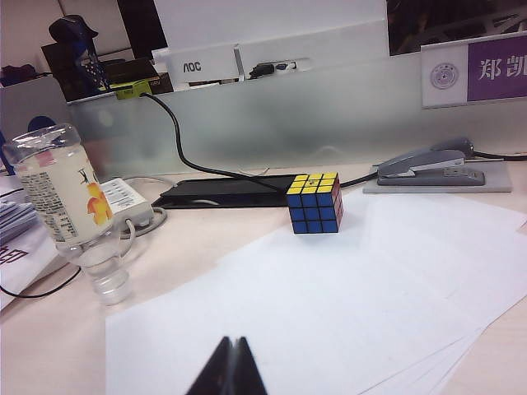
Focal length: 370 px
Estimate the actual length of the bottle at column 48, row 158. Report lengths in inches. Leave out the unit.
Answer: 7.9
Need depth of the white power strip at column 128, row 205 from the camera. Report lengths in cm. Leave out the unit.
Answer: 56.5
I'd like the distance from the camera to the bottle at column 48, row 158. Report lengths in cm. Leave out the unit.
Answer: 34.5
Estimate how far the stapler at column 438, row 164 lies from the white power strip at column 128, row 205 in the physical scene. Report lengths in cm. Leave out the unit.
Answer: 44.5
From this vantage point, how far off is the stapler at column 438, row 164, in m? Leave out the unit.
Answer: 0.502
